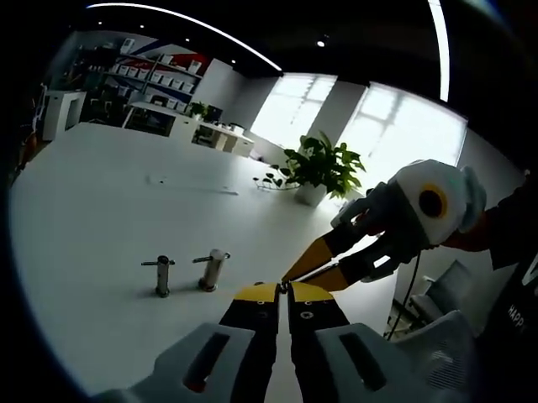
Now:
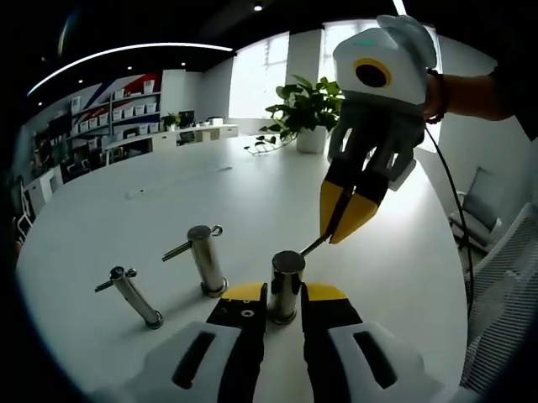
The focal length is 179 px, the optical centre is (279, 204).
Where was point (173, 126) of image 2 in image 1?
[198, 116]
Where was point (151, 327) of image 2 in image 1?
[160, 295]
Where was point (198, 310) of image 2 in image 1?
[195, 297]
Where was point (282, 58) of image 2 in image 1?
[320, 98]
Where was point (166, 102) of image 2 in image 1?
[202, 89]
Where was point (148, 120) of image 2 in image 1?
[179, 97]
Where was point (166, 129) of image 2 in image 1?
[191, 116]
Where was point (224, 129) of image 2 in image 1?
[241, 141]
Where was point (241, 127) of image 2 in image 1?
[257, 145]
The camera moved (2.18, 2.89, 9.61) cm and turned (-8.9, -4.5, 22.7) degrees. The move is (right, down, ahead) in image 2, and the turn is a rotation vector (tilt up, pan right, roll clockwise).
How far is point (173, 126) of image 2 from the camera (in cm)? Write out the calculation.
In image 1: (198, 116)
Lens distortion: too large to triangulate
Depth ~ 247.5 cm
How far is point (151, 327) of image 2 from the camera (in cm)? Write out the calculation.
In image 1: (160, 295)
Lens distortion: too large to triangulate
Depth ~ 9.1 cm
